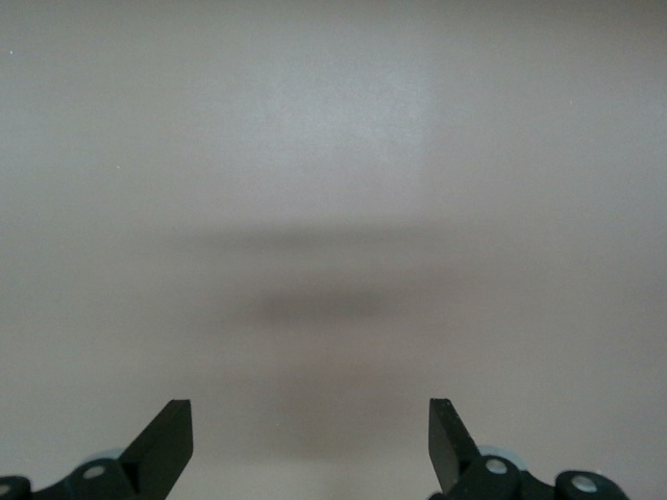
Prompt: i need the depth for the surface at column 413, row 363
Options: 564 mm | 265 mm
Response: 564 mm

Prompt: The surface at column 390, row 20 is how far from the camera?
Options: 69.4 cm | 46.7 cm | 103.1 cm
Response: 46.7 cm

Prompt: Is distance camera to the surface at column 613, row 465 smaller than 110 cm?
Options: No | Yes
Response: Yes

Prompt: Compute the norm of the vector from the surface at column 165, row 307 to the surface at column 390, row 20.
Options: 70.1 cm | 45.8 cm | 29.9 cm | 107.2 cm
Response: 45.8 cm

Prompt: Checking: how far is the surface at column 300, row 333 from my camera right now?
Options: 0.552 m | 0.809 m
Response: 0.552 m

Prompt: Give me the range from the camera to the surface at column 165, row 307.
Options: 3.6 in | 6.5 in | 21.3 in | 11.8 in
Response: 21.3 in

